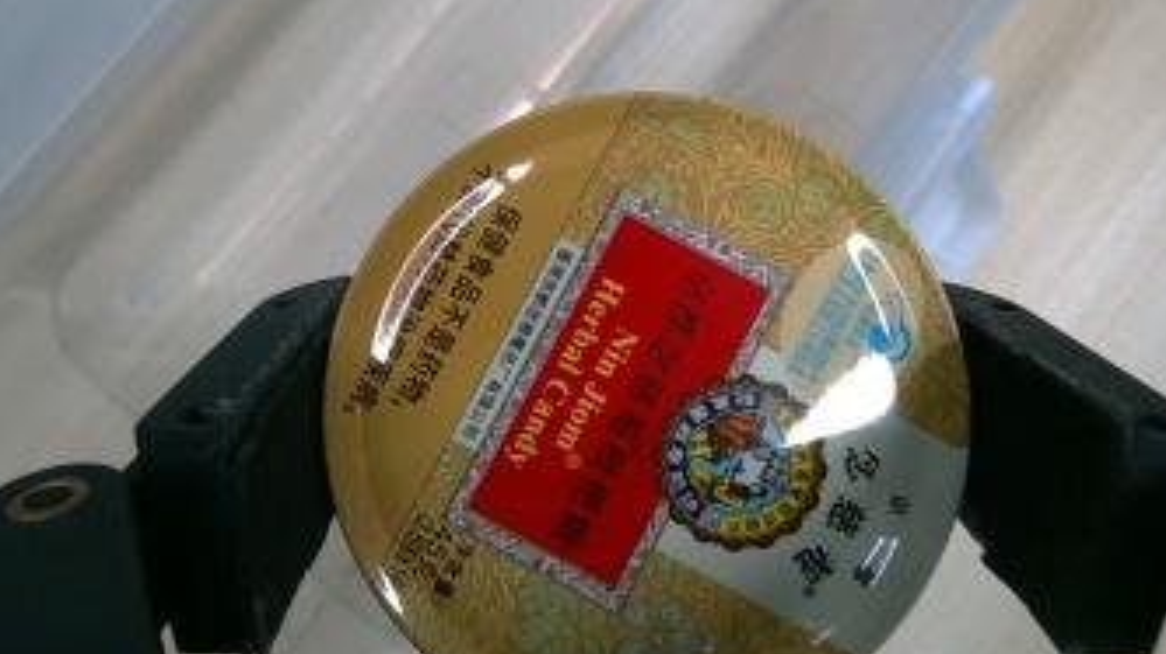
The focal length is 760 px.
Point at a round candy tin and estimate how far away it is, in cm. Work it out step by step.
Position in the image: (649, 372)
Opposite edges: (327, 393), (964, 393)
Span in the image = 964 − 327 = 637 px
Actual span ≈ 6.6 cm
Depth = focal length × actual span ÷ span in the image = 760 × 6.6 ÷ 637 = 7.9 cm
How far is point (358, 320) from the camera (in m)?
0.079
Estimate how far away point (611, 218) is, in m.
0.079
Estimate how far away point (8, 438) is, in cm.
23.5
